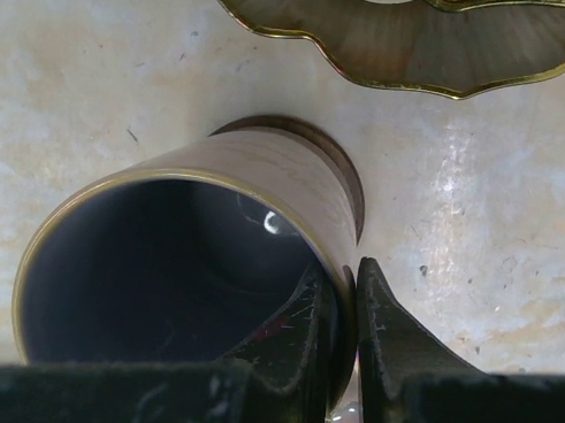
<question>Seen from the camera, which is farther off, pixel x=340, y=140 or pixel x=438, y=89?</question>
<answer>Pixel x=340, y=140.</answer>
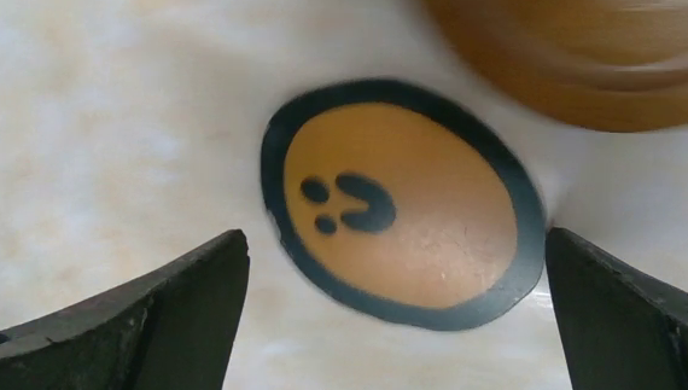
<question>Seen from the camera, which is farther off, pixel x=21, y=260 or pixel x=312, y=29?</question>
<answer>Pixel x=21, y=260.</answer>
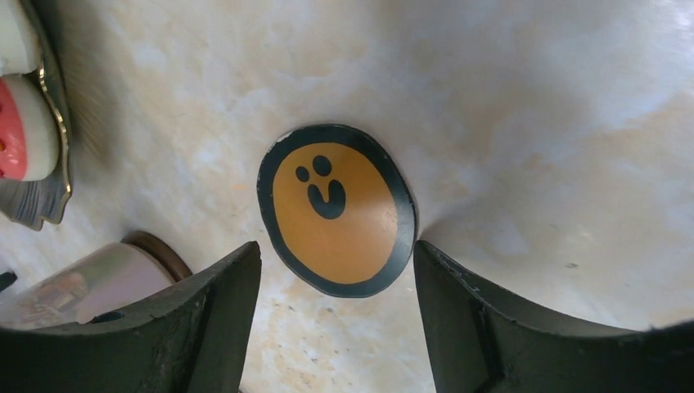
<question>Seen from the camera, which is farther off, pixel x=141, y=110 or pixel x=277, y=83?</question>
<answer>Pixel x=141, y=110.</answer>
